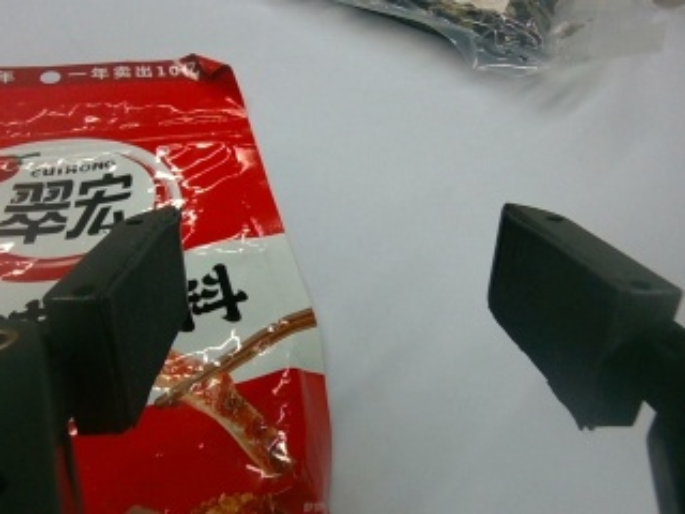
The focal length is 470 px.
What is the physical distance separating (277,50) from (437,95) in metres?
0.086

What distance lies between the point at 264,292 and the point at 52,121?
11.5 centimetres

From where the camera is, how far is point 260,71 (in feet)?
0.748

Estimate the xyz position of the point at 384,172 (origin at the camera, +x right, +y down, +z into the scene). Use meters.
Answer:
(0.018, -0.037, 0.204)

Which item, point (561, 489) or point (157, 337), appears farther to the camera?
point (561, 489)

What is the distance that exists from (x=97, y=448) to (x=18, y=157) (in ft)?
0.394

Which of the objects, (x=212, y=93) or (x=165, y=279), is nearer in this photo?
(x=165, y=279)

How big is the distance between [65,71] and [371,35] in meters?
0.159

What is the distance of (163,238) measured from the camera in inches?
3.65

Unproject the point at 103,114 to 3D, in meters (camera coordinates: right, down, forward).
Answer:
(-0.099, -0.059, 0.186)

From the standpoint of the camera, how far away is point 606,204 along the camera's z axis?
21.7 centimetres

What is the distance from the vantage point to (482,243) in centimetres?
19.1

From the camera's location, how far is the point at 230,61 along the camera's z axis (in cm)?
22.8

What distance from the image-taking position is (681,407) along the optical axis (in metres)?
0.067

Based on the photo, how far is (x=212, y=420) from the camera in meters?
0.120

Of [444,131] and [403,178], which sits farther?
[444,131]

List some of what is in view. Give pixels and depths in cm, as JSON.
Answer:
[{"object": "red bag", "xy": [18, 215], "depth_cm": 15.5}]

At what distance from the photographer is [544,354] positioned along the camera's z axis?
0.092m
